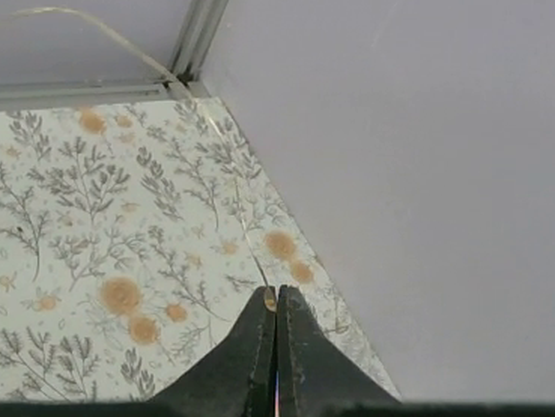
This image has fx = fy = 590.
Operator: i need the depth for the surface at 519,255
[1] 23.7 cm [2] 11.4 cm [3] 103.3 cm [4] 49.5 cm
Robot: 4
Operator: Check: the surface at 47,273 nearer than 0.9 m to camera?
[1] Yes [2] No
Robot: 1
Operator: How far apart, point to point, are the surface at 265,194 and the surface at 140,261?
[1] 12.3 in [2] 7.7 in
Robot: 2
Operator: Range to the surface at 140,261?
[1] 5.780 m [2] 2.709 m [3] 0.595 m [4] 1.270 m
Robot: 3
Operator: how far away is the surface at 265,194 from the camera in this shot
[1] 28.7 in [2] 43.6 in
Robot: 1
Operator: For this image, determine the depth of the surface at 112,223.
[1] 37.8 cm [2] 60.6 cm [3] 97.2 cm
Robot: 2
